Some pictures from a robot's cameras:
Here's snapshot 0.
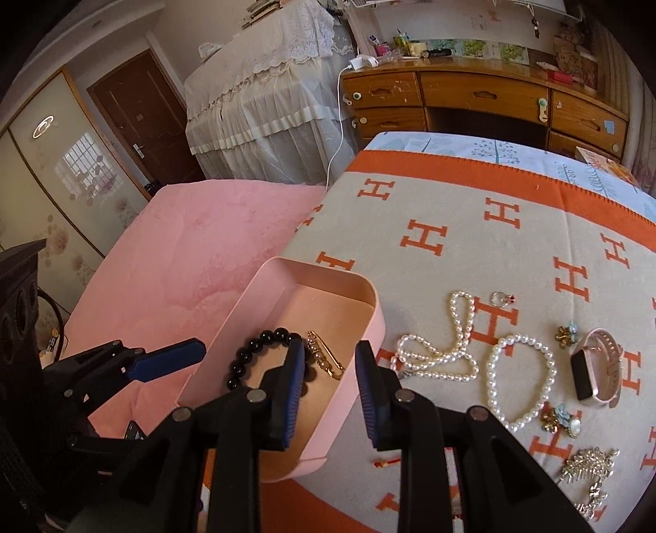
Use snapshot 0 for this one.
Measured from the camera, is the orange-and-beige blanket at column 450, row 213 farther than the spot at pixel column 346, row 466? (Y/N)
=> Y
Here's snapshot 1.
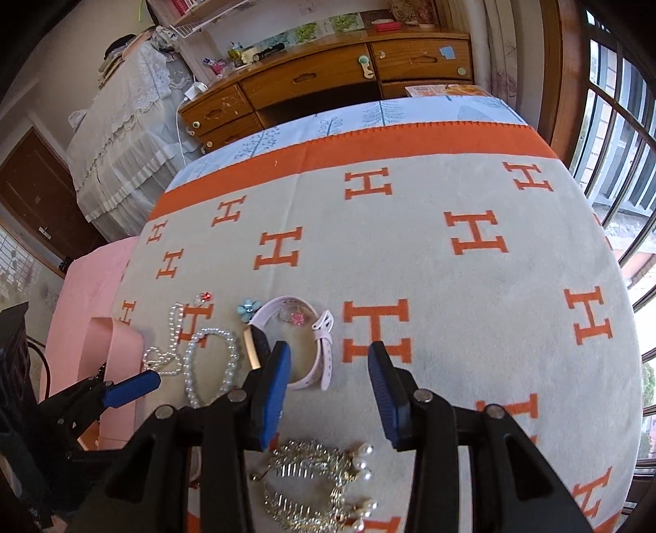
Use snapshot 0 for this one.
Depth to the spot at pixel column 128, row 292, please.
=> 75 cm
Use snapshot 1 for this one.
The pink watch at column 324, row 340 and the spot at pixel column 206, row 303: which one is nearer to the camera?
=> The pink watch at column 324, row 340
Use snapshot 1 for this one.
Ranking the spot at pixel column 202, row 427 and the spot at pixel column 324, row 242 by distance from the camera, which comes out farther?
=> The spot at pixel column 324, row 242
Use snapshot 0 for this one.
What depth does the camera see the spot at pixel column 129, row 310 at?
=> 67 cm
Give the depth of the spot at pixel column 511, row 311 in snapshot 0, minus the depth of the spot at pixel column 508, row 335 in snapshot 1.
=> 4 cm
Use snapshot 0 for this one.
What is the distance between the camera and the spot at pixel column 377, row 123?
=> 94 cm
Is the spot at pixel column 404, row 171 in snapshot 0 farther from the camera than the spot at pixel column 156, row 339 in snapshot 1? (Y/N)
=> Y
